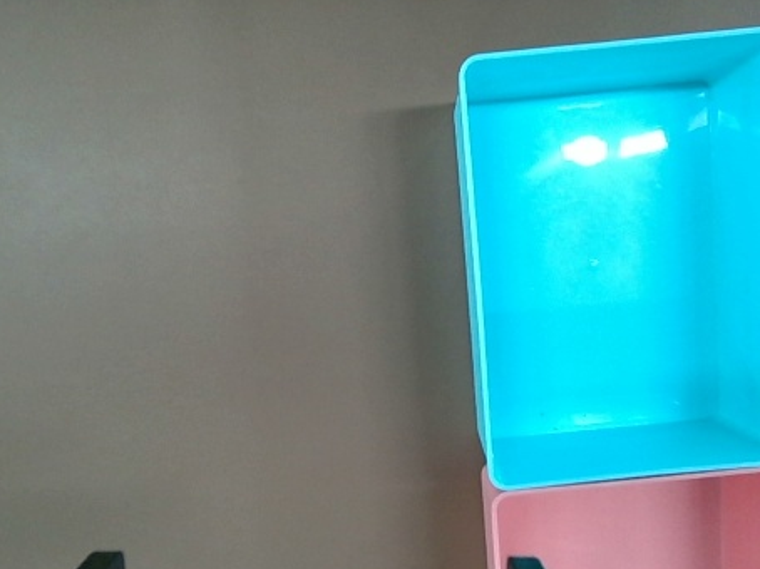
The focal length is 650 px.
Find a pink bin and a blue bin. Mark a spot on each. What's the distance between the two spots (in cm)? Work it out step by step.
Pink bin: pixel (682, 566), depth ≈ 59.6 cm
Blue bin: pixel (633, 186), depth ≈ 56.4 cm
Difference in the image plane ≈ 35.0 cm
Depth difference = 59.6 − 56.4 = 3.2 cm
Distance = √(difference in the image plane² + depth difference²) = √(35.0² + 3.2²) = 35.1 cm
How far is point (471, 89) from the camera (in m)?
0.513
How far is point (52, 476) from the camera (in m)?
0.595
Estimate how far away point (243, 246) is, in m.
0.568
